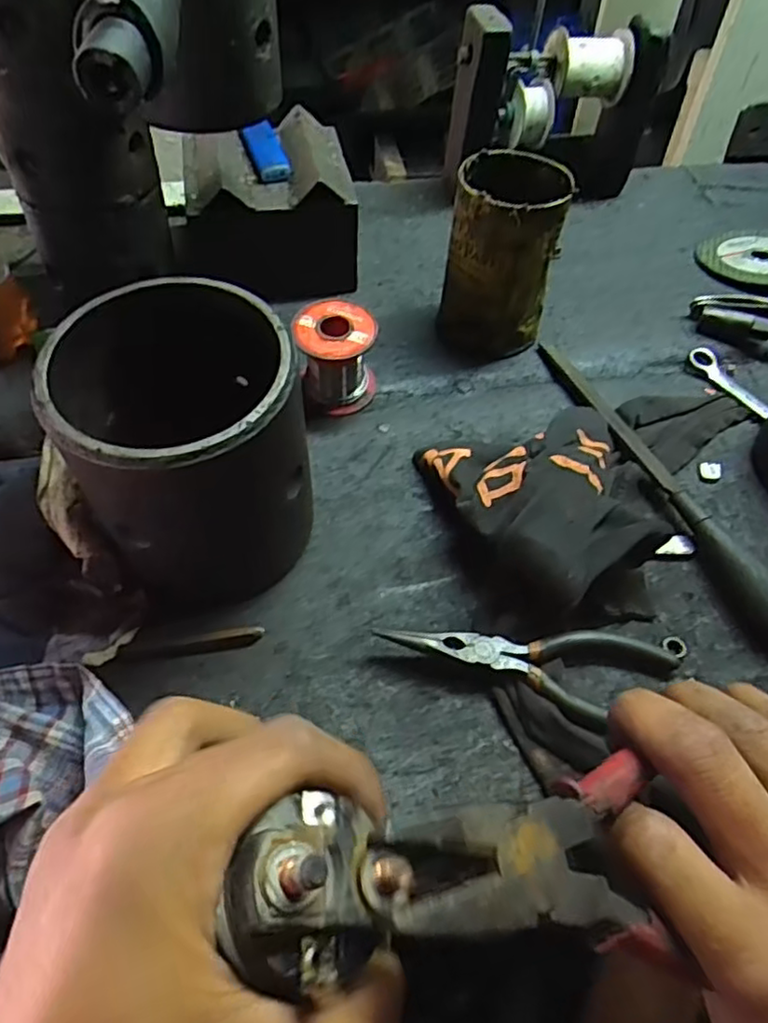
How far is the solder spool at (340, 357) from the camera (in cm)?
43.2
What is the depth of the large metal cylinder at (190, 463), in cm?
33.3
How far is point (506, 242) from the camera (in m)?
0.42
